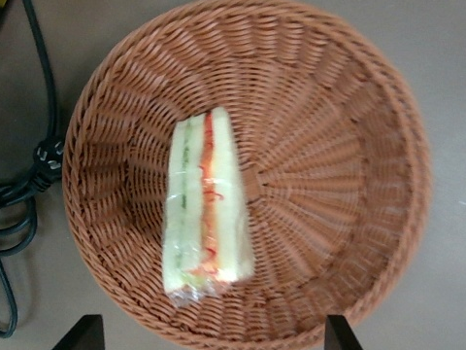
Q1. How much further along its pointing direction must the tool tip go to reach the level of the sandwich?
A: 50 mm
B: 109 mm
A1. B

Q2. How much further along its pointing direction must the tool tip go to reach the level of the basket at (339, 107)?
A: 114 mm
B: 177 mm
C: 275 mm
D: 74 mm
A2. B

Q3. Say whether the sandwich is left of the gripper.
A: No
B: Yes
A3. B

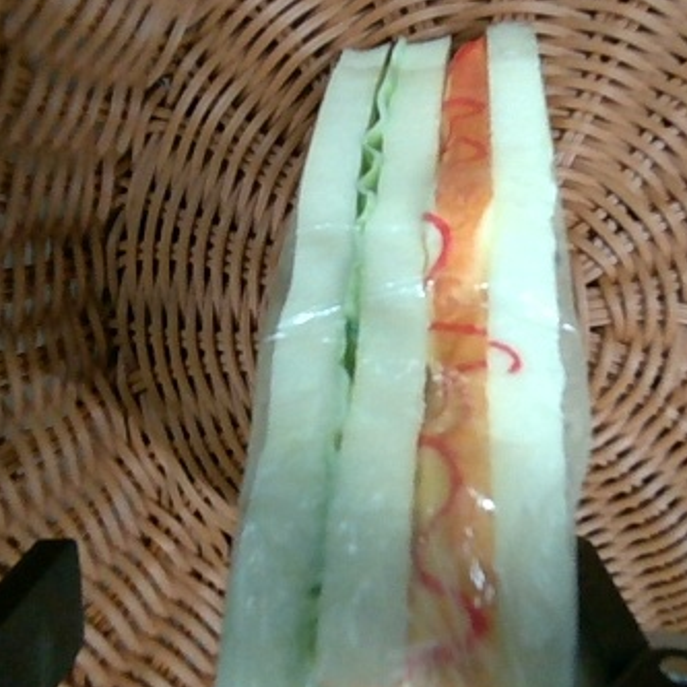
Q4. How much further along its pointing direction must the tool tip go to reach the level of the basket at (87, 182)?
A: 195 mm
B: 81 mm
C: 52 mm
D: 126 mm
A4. C

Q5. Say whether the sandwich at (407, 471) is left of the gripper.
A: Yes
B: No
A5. B

